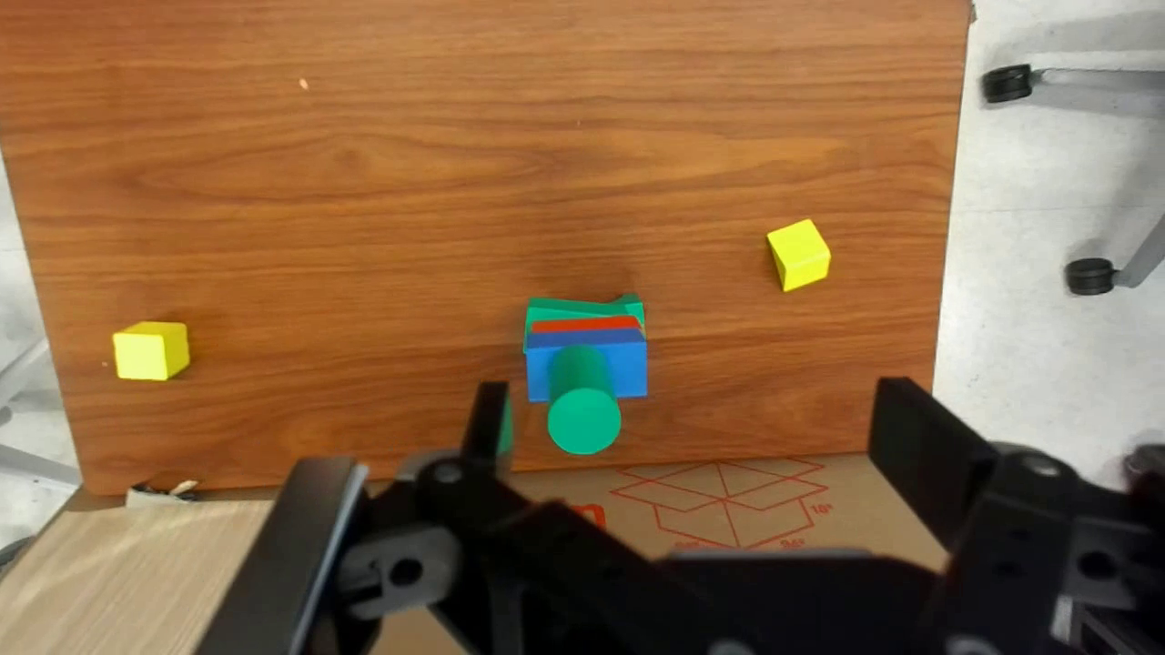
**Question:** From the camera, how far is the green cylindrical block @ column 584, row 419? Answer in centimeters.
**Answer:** Approximately 27.7 cm.

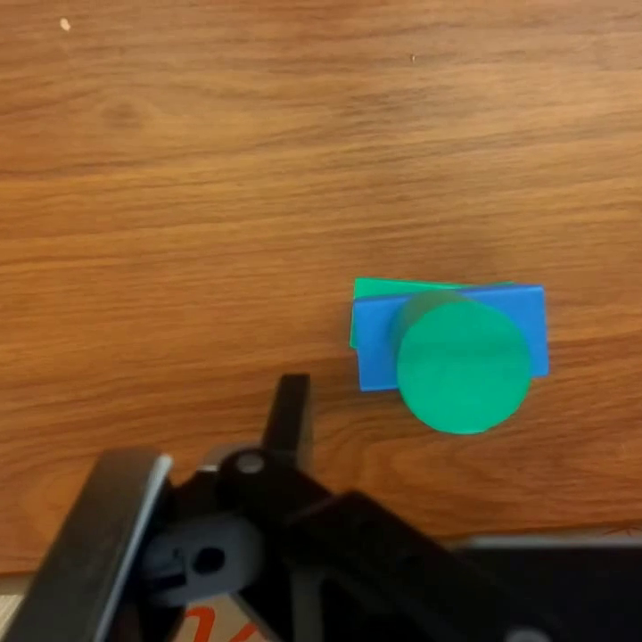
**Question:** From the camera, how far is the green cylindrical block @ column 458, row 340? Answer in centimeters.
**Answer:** Approximately 14.2 cm.

